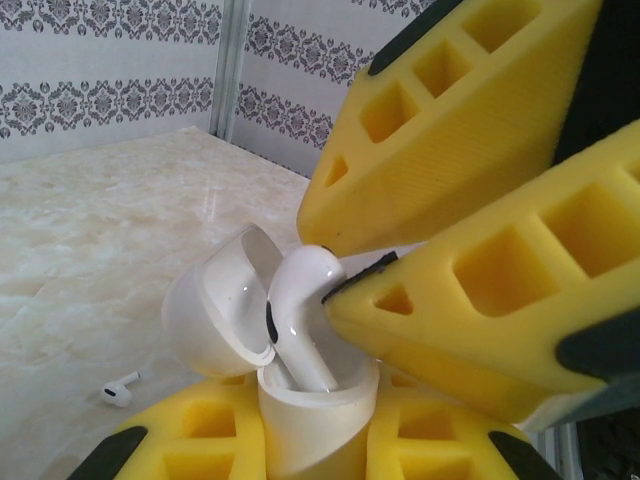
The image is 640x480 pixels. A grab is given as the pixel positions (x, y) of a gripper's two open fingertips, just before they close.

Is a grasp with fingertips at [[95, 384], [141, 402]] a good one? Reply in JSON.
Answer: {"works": true}

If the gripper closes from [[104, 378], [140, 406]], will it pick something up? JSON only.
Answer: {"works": true}

